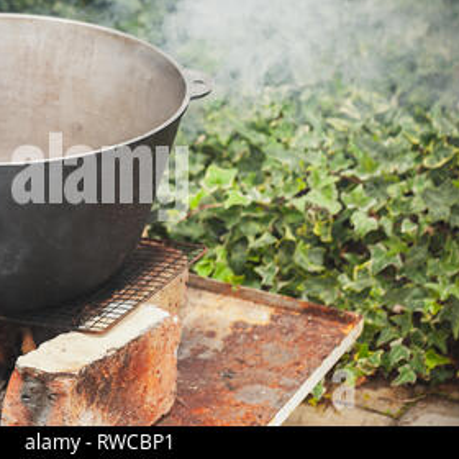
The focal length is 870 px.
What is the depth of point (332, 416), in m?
2.963
